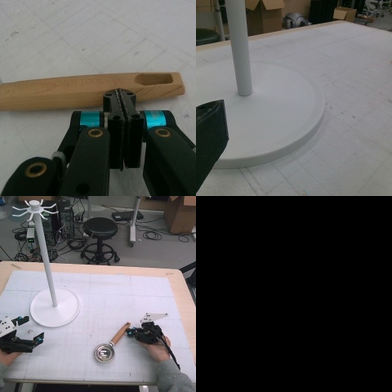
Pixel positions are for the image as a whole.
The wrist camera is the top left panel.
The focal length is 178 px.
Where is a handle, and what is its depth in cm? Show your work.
Position in the image: (86, 89)
Edge pixels: (86, 75), (88, 107)
Apparent size = √((88 - 86)² + (107 - 75)²) = 32 px
True size ≈ 1.8 cm
Depth = focal length · true size / apparent size = 178 · 1.8 / 32 = 10.0 cm
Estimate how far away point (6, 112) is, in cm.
12.9
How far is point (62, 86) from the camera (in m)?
0.104
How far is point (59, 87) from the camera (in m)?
0.110
